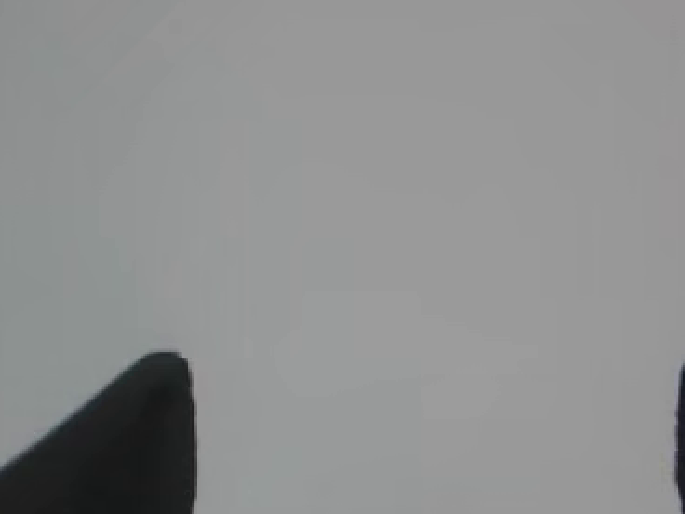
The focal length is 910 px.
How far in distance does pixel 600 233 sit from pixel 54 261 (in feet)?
0.913

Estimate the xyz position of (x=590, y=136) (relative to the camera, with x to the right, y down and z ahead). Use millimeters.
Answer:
(133, -64, 477)

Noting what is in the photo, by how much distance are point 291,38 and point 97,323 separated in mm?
162

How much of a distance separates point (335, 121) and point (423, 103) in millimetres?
46

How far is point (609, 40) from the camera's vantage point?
0.465 m

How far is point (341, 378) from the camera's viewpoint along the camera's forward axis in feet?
1.586

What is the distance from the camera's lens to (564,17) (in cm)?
45.8

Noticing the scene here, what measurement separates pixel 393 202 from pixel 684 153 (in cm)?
16.7

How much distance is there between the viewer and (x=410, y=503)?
0.515 metres

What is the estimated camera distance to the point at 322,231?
0.460 m

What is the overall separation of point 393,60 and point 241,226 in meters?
0.111

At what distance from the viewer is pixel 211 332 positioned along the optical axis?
46.1cm

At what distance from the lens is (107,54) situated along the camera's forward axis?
422 mm

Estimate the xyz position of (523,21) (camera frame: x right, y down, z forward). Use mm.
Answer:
(93, -120, 455)

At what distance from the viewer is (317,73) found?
0.442 metres

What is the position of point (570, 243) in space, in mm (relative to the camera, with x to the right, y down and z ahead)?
(124, -7, 491)

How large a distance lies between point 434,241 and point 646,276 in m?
0.129

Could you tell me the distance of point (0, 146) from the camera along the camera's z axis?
421 mm
